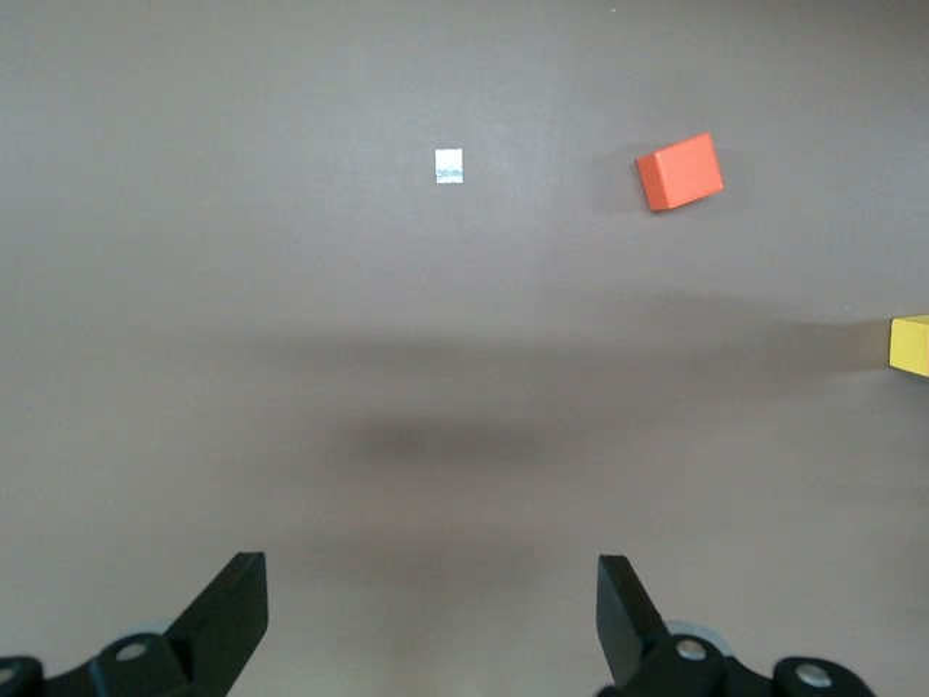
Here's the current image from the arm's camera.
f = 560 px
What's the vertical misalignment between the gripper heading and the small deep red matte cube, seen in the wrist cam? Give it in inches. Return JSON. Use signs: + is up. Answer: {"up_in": 7.4}
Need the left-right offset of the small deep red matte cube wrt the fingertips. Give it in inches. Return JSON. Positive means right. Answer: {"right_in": 7.3}
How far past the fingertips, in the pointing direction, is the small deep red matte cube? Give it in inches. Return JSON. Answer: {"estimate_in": 12.8}
